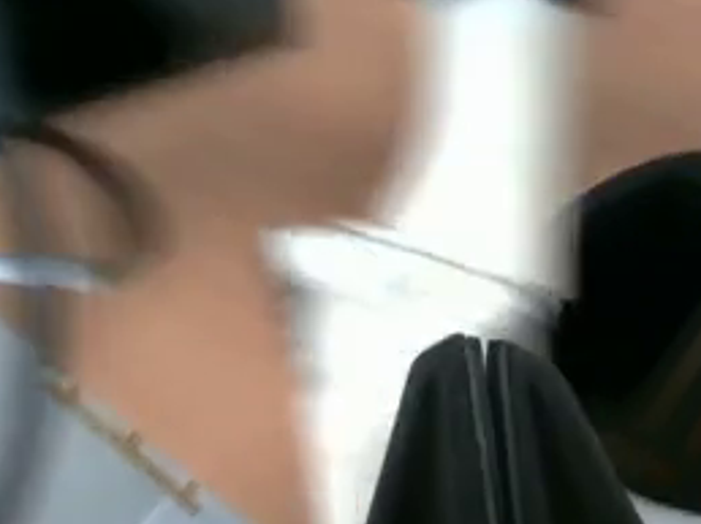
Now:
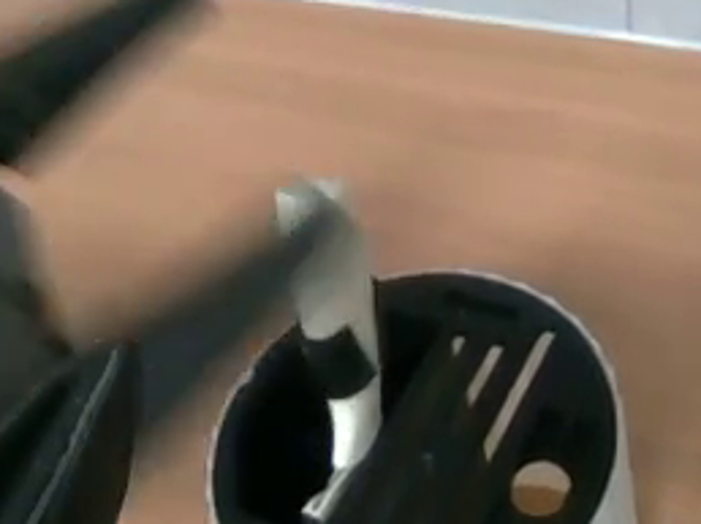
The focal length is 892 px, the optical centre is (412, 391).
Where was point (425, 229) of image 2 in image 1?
[647, 136]
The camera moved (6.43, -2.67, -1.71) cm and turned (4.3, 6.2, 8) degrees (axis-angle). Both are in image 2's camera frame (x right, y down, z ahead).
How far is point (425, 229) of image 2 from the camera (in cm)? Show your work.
Same point in image 1: (647, 136)
Lens distortion: small
Corrected for the turn = (647, 136) rotated by (-4.3, -6.2, -8) degrees = (512, 189)
Shift in x = 512 - 425 = 87 px
Pixels from centre = 512 - 412 = 100 px
Depth = (focal length * move right - pixels from centre * move ahead) / shift = (892 * 6.43 - 100 * (-1.71)) / 87 = (5735.56 - (-171)) / 87 = 5906.56 / 87 = 67.9 cm
